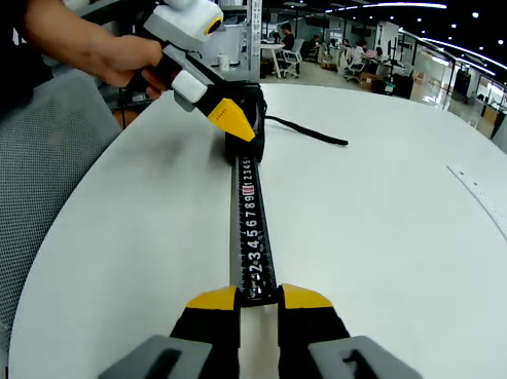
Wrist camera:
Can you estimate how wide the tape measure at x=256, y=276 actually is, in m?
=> around 0.024 metres
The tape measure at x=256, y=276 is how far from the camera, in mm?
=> around 125 millimetres
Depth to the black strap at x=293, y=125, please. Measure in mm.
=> around 326 millimetres
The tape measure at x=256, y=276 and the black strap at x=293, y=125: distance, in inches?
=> around 10.0 inches
